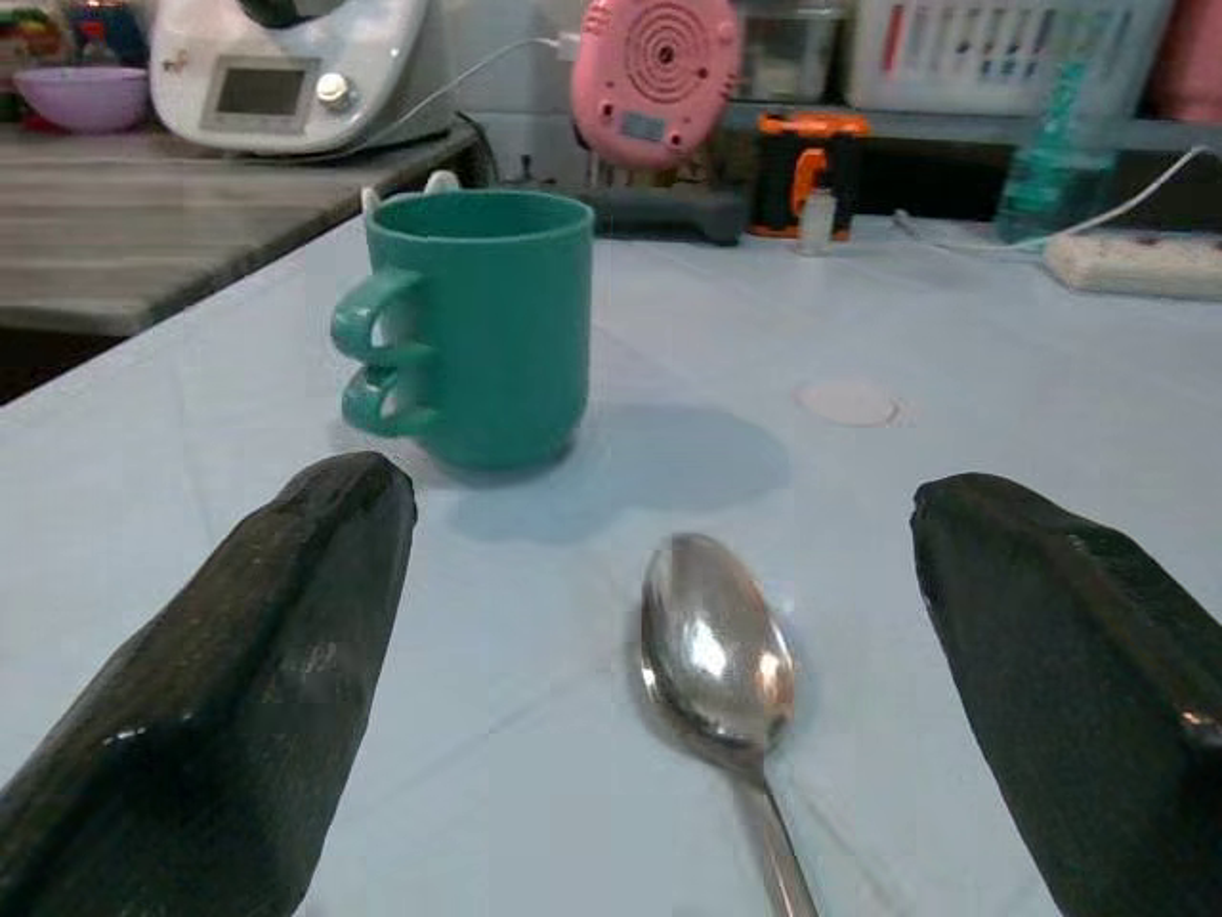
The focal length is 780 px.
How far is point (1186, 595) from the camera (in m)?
0.066
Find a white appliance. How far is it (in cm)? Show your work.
Pixel: (273, 77)
Opposite edges: (151, 77), (445, 77)
Apparent size = 445 - 151 = 294 px
Physical size ≈ 30.9 cm
Depth = focal length * physical size / apparent size = 780 * 30.9 / 294 = 82.0 cm
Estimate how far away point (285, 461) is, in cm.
30.7
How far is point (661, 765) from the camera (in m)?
0.188
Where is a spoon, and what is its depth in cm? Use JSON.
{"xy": [715, 654], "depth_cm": 19.9}
